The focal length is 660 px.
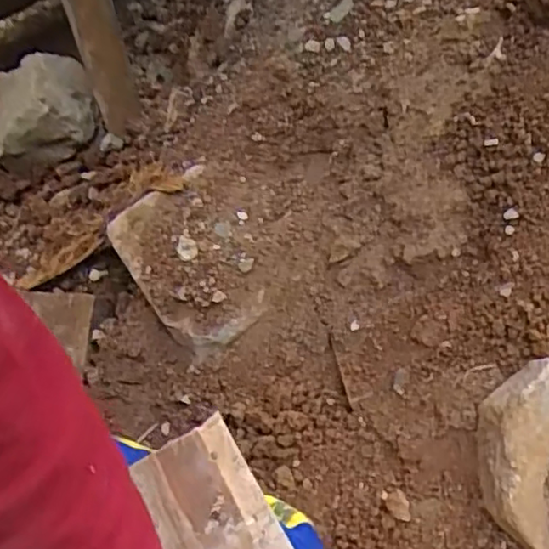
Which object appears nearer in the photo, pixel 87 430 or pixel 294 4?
pixel 87 430

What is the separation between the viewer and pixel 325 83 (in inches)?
29.23

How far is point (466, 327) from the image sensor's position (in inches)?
23.79

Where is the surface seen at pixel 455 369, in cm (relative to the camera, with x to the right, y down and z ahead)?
(16.3, 8.5, 59.5)

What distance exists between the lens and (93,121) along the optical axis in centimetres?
109.5

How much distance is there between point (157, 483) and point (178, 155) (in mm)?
481

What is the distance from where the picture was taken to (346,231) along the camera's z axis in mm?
702

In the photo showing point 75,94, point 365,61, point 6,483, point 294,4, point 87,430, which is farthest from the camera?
point 75,94

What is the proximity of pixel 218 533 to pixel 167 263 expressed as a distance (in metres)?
0.346

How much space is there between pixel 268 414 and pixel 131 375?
17.7 cm

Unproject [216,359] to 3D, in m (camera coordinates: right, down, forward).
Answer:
(-0.066, 0.096, 0.744)

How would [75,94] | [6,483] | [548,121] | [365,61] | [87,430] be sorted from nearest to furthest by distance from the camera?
[6,483] < [87,430] < [548,121] < [365,61] < [75,94]

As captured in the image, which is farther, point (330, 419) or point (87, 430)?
point (330, 419)

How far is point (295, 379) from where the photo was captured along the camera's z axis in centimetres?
70.4

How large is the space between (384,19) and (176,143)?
0.307 m

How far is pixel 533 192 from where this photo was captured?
0.596 metres

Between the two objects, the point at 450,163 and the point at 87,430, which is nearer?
the point at 87,430

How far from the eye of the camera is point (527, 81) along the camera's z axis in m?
0.616

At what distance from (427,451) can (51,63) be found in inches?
32.51

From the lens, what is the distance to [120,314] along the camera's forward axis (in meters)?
0.788

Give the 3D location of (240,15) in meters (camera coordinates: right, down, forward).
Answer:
(-0.047, -0.352, 0.893)

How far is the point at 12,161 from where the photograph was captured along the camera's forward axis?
1062mm

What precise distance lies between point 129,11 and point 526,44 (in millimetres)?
839
